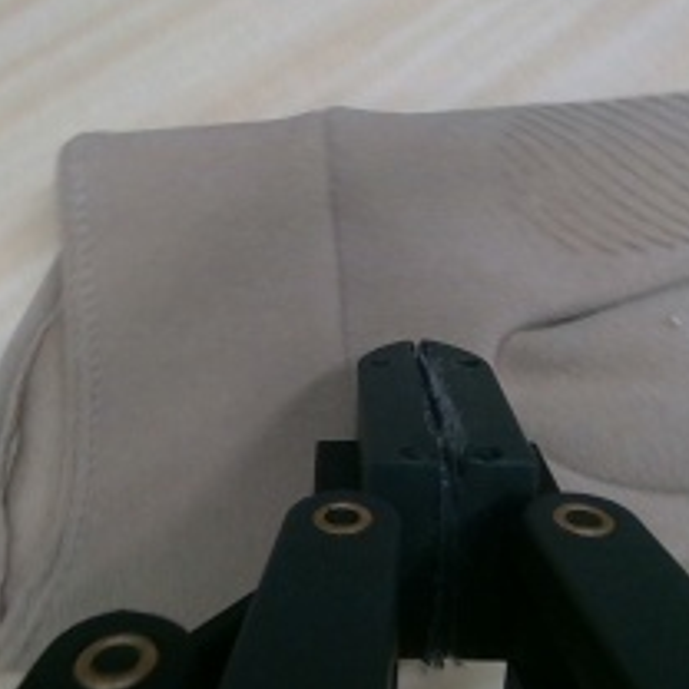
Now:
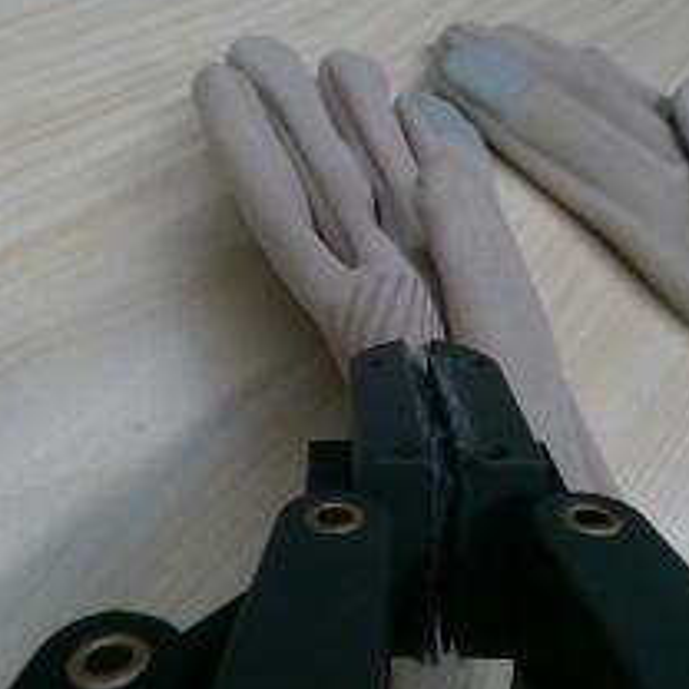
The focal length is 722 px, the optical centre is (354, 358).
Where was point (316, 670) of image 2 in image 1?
on the gripper
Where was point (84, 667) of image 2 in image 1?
on the gripper
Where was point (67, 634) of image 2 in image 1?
on the gripper
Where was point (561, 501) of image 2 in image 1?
on the gripper
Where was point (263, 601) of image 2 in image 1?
on the gripper
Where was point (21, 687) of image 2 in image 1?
on the gripper
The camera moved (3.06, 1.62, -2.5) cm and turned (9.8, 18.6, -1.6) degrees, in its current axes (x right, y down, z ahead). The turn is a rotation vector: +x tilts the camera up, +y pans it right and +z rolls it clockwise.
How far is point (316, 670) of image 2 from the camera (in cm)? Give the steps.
Same point in image 1: it moves with the camera, so can't triangulate
Estimated depth ≈ 5.3 cm
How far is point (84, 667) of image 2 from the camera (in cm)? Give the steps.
Same point in image 1: it moves with the camera, so can't triangulate
Estimated depth ≈ 5.7 cm
